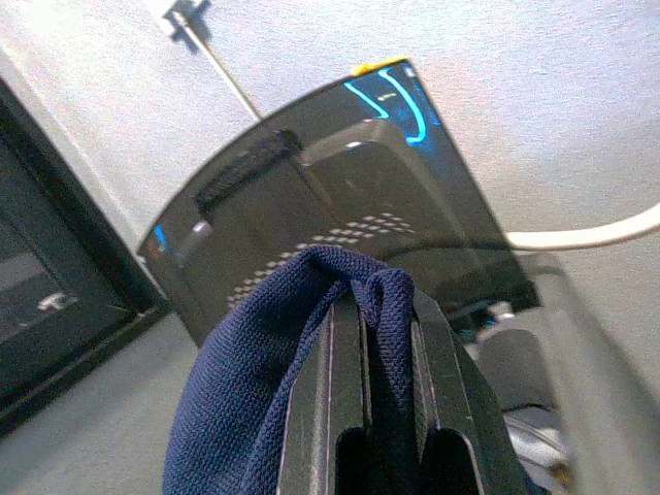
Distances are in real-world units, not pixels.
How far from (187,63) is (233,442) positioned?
0.676 meters

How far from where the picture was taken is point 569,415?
0.906ft

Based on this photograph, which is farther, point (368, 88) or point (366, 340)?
point (368, 88)

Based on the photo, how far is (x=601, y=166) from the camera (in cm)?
49.7

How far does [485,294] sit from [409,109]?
0.209m

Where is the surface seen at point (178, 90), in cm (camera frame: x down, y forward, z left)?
(-24.7, 67.5, 24.5)

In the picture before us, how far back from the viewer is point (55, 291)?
0.655 metres

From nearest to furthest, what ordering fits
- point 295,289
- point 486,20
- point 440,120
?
1. point 295,289
2. point 440,120
3. point 486,20

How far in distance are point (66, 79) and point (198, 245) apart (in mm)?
466

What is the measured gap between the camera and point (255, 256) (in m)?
0.515

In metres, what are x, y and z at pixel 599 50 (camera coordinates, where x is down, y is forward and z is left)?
(-0.211, 0.457, -0.295)

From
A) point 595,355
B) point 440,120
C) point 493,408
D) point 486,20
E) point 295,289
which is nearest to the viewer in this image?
point 493,408

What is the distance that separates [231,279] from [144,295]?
30.7 cm

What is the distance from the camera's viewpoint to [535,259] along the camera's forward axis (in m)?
0.427

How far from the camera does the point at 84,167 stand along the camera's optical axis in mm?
786

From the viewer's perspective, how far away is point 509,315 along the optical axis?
41.8 centimetres

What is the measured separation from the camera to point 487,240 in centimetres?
42.9

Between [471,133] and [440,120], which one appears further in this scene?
[471,133]

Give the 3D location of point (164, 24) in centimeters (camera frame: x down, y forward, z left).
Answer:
(-33.1, 63.0, 25.1)

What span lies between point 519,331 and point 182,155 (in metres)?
0.594

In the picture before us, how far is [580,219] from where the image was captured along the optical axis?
525 mm

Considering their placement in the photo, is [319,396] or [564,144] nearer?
[319,396]

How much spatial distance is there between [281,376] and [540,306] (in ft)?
1.217
